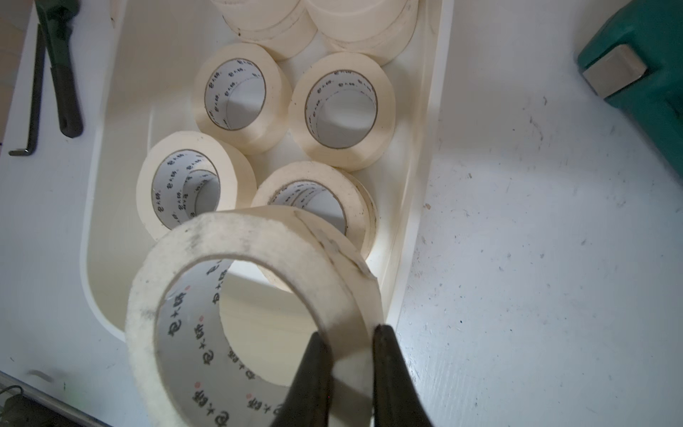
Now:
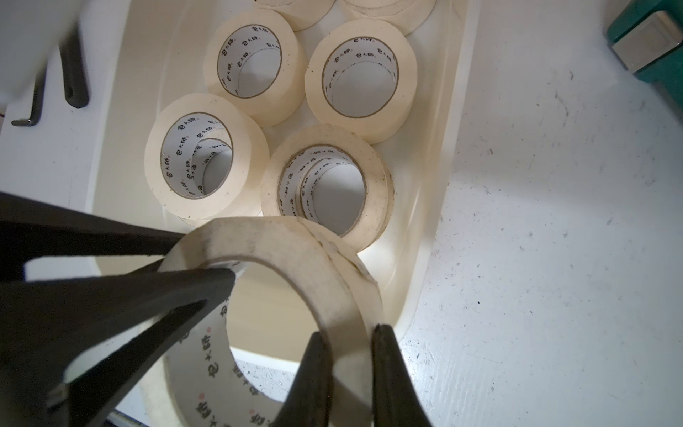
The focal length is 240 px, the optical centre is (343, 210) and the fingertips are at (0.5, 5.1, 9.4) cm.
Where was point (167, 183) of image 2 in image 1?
[158, 218]
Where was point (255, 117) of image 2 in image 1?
[242, 149]
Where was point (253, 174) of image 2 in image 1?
[240, 208]
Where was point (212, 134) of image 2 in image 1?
[201, 166]
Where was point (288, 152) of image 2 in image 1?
[272, 188]
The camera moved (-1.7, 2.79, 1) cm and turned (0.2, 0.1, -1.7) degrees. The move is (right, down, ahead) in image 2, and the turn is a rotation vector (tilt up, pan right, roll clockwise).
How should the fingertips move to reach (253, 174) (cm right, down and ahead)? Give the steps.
In image 1: (240, 208)
Lens distortion: small, but non-square pixels can throw off triangulation
Depth by eye ≈ 23.1 cm
Right of the camera ≈ -8.7 cm
Down from the camera ≈ -3.2 cm
Offset = (right, down, depth) - fingertips = (-8.7, -3.2, 23.1) - (0.5, 5.1, 9.4) = (-9.2, -8.3, 13.7) cm
Between the fingers? no
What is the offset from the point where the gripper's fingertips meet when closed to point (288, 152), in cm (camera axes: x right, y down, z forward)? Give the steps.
In image 1: (272, 188)
Lens distortion: small, but non-square pixels can throw off triangulation
Depth by eye ≈ 21.7 cm
Right of the camera ≈ -5.0 cm
Down from the camera ≈ -4.9 cm
Offset = (right, down, depth) - fingertips = (-5.0, -4.9, 21.7) - (0.5, 5.1, 9.4) = (-5.5, -10.0, 12.3) cm
Between the fingers? no
